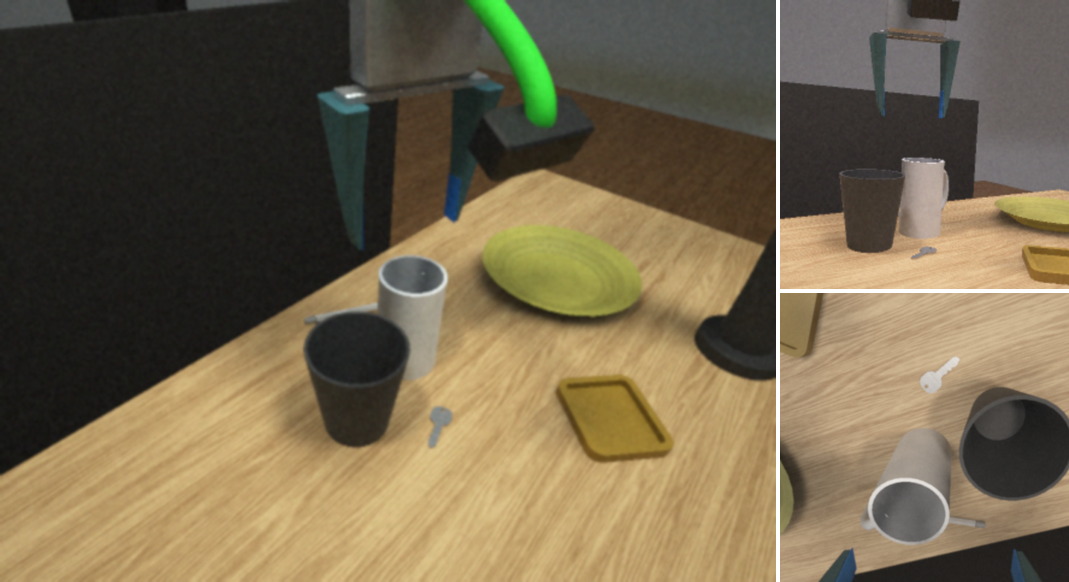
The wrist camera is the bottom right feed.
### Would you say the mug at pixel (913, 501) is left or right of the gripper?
left

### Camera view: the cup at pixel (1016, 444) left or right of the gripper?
right

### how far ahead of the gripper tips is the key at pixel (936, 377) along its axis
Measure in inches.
roughly 6.9 in

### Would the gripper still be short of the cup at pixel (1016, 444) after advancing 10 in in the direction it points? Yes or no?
no

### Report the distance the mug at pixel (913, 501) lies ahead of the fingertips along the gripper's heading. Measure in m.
roughly 0.123 m

